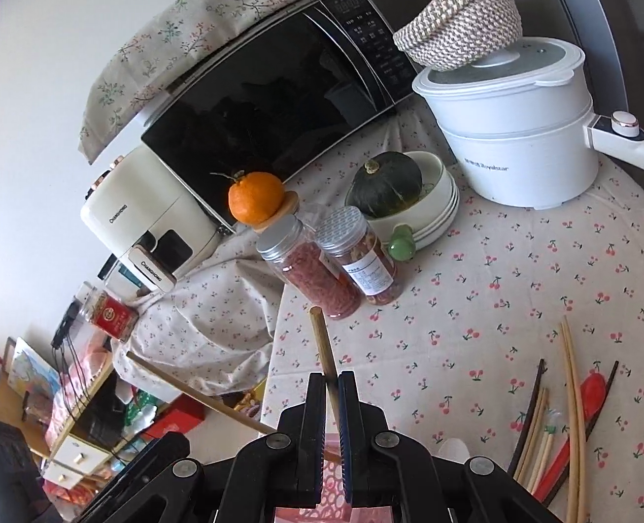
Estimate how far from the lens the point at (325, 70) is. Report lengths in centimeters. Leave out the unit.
43.7
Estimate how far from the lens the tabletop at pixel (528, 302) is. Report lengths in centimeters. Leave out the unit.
25.7
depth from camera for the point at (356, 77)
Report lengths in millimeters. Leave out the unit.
453
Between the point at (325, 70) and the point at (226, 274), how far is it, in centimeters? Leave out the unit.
41.6
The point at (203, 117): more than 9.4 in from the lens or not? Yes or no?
yes
